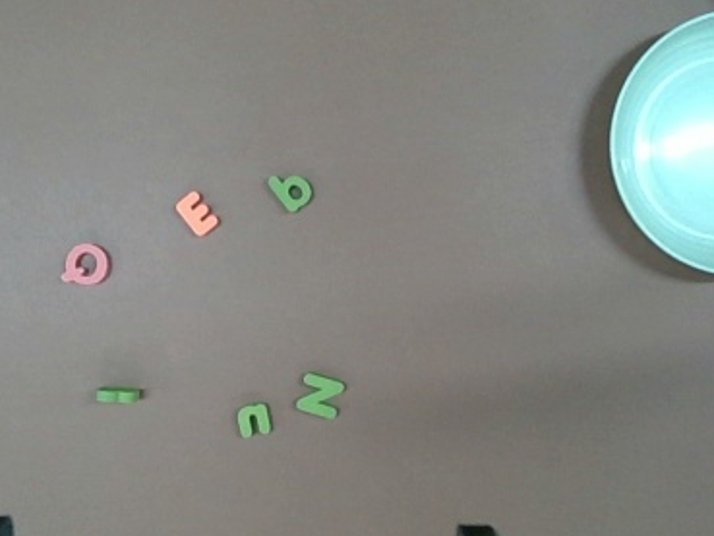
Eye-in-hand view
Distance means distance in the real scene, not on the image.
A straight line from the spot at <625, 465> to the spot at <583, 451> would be 35mm long.
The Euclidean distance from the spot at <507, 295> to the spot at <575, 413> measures 107mm.
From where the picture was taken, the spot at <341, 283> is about 591mm away.
